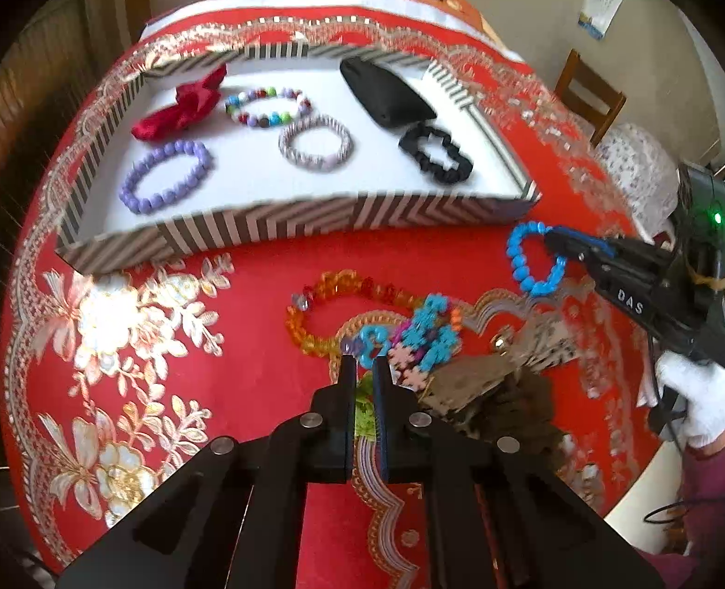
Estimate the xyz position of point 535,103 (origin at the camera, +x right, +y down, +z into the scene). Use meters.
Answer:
(0.310, -0.344, 0.359)

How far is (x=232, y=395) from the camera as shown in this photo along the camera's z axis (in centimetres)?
12.6

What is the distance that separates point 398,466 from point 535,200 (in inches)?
7.88

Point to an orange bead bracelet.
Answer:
(329, 310)

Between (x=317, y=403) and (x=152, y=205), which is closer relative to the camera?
(x=317, y=403)

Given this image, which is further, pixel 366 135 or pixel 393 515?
pixel 366 135

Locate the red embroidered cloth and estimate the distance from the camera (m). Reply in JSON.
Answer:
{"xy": [254, 291], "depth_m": 0.147}

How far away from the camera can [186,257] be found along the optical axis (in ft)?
0.471

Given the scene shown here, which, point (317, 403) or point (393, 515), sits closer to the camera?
point (317, 403)

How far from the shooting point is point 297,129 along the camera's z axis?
192 millimetres

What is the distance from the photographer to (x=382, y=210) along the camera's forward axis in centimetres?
15.4

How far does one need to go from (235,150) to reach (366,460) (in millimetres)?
218

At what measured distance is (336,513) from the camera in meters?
0.115

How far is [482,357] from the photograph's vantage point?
0.488 ft

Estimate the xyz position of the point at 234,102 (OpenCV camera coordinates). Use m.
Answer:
(-0.111, -0.168, 0.190)

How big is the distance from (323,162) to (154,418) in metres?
0.191

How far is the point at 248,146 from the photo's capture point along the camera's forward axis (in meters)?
0.180

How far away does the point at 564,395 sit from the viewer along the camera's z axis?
0.550ft

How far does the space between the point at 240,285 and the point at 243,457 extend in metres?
0.102
